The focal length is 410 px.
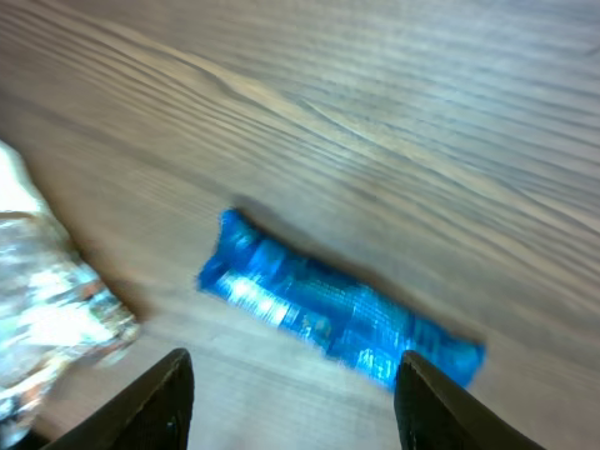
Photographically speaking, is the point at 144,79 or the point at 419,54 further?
the point at 144,79

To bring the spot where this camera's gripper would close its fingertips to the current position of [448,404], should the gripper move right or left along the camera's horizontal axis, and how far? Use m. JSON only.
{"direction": "right", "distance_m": 0.026}

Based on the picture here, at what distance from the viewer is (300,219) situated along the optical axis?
0.275m

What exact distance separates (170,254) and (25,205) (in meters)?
0.112

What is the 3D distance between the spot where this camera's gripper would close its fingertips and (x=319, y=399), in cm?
23.3

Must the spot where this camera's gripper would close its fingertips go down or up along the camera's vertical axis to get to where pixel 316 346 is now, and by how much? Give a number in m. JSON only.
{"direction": "down", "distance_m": 0.054}

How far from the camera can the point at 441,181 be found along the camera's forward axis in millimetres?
251

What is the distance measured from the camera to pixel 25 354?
312mm

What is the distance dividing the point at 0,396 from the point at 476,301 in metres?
0.372

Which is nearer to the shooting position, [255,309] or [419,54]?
[419,54]

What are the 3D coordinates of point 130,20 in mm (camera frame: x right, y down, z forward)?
(-113, -137, 266)

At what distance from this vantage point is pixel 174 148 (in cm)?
28.1

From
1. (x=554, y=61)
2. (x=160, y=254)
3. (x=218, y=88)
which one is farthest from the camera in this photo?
(x=160, y=254)

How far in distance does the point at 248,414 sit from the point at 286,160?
0.669 ft

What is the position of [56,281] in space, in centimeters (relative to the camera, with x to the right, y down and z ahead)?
(-18.4, 4.3, 30.2)

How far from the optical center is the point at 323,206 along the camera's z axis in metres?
0.270

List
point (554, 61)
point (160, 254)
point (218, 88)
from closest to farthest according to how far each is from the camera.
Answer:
point (554, 61)
point (218, 88)
point (160, 254)

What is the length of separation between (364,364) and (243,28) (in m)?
0.228

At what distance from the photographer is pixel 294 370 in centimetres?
30.4

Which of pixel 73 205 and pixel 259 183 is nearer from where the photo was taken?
pixel 259 183

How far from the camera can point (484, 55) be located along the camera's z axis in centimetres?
23.0

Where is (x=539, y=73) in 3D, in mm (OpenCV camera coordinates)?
(134, -85, 227)

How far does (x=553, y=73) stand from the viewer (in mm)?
226

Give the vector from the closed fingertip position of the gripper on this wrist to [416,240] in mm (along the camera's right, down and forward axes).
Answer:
(77, -24, 168)

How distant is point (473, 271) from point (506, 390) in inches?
3.45

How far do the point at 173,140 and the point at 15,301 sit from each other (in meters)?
0.177

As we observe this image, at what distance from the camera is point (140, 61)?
0.889ft
